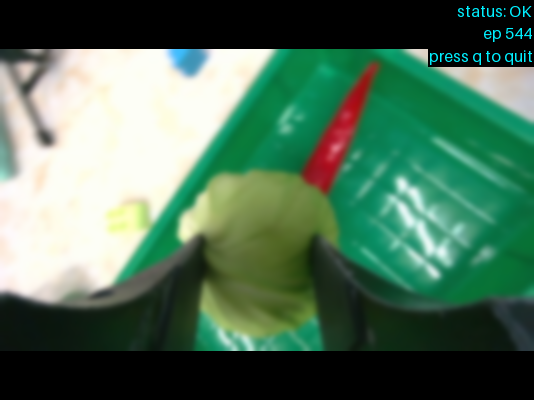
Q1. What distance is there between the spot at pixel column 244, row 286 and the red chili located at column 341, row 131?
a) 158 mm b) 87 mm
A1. a

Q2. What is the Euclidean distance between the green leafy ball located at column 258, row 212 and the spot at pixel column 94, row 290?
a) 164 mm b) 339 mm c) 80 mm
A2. b

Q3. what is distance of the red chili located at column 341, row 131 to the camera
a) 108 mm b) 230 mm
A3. b

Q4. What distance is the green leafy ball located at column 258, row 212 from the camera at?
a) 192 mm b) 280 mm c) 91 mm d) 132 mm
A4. d

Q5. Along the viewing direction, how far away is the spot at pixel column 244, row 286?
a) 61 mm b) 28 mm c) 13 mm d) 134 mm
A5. d

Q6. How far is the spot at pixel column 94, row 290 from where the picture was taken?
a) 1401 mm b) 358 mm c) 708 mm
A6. b

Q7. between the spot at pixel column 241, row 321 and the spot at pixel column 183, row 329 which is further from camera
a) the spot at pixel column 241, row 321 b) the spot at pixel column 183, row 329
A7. a

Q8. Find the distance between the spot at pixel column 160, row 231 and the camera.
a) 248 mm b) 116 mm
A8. a

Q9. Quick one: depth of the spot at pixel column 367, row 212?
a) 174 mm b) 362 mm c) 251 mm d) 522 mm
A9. c

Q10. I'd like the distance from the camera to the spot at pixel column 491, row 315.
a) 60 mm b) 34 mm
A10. b

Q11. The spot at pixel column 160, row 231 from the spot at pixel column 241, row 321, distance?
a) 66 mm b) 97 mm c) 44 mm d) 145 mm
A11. d

